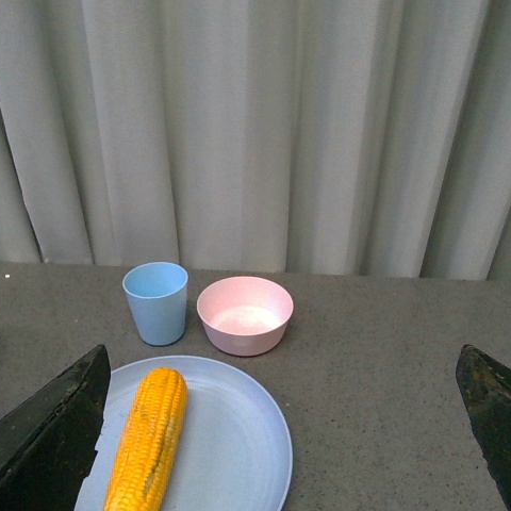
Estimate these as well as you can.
> To remove the corn from the shot by discarding one half, right or left, which half goes?
left
> Suppose a laser rangefinder on the camera measures both. Which reflection returns sooner, the corn or the cup?
the corn
> With 12 o'clock as straight ahead, which is closer to the direction of the cup for a viewer at the camera looking where it looks: 9 o'clock or 3 o'clock?
9 o'clock
